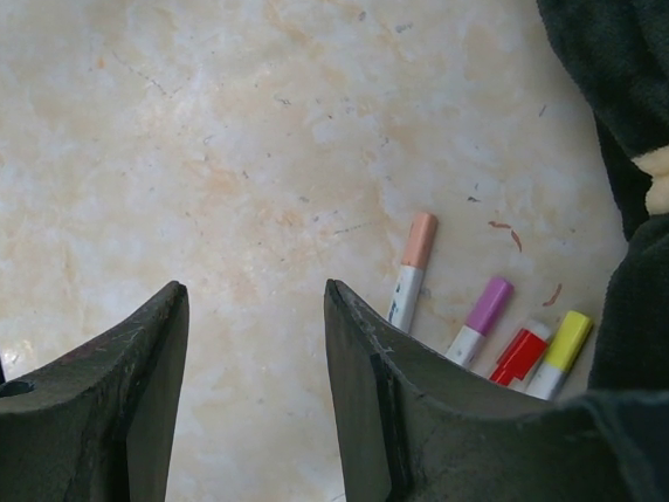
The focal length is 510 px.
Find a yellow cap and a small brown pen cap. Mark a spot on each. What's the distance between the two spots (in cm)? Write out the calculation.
Yellow cap: at (574, 327), depth ≈ 25.2 cm
Small brown pen cap: at (426, 221), depth ≈ 27.4 cm
Gap in the image plane ≈ 8.6 cm
Depth gap = 27.4 - 25.2 = 2.2 cm
Straight-line distance = sqrt(gap in the image plane^2 + depth gap^2) = sqrt(8.6^2 + 2.2^2) = 8.9 cm
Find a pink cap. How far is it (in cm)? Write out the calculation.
Pixel: (488, 308)
Edge pixels: (475, 330), (505, 280)
Size in the image = sqrt((505 - 475)^2 + (330 - 280)^2) = 58 px
Actual size ≈ 3.0 cm
Distance from the camera = focal length * actual size / size in the image = 510 * 3.0 / 58 = 26.4 cm
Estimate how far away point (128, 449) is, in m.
0.081
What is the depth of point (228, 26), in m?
0.316
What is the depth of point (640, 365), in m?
0.178
